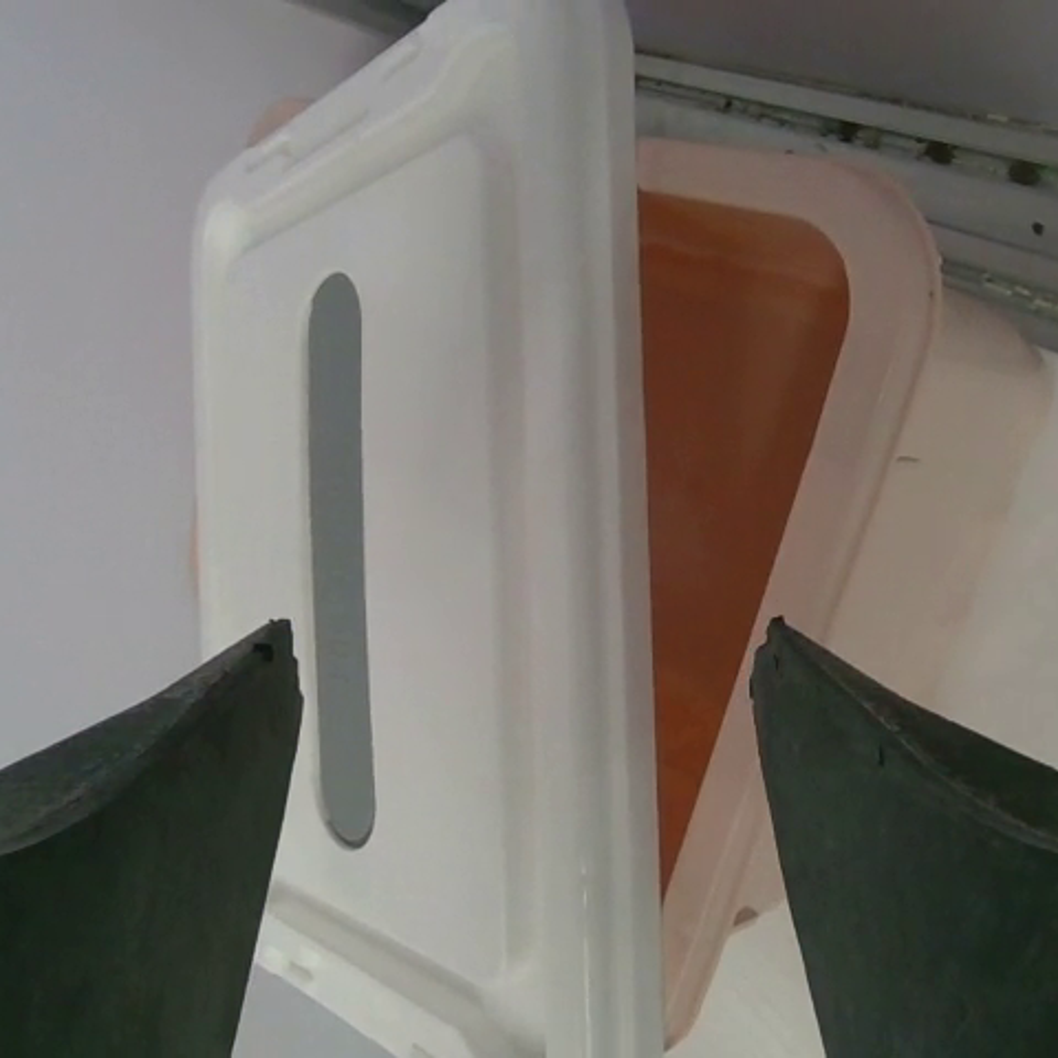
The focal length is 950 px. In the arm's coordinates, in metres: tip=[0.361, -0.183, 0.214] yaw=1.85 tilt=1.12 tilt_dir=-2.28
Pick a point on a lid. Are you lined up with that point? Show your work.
Lid: at (422, 457)
Where the gripper would land if lowered vertically: (870, 591)
Offset right in the picture ≈ -0.095 m
Offset up in the picture ≈ 0.032 m
Picture right, in the arm's axes = (cos(yaw), sin(yaw)) = (cos(1.85), sin(1.85)) = (-0.276, 0.961)
Picture up, in the arm's axes = (-sin(yaw), cos(yaw)) = (-0.961, -0.276)
Move = offset right × picture right + offset up × picture up = -0.095 × (-0.276, 0.961) + 0.032 × (-0.961, -0.276) = (-0.005, -0.100) m
New position = tip + move = (0.361, -0.183) + (-0.005, -0.100) = (0.356, -0.283) m
Length of the move = √((-0.005)² + (-0.100)²) = 0.100 m
Lined up (within 0.02 m)? 0.100 ≥ 0.02, so no
